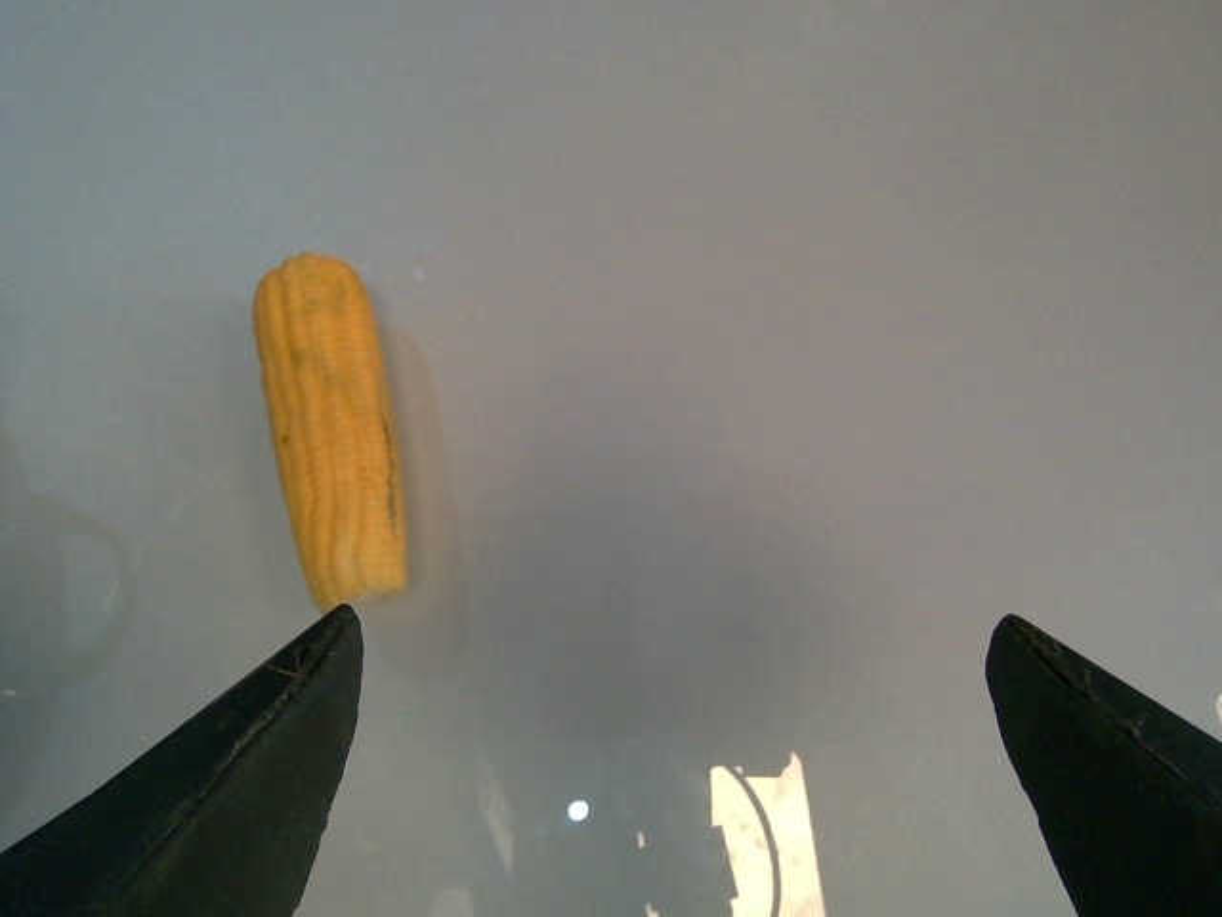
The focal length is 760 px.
What size is the corn along its longest edge in inches?
5.4 in end to end.
gripper aperture needed for the corn in inches?
Around 1.8 in across.
Depth reading at the corn in inches?
About 11.3 in.
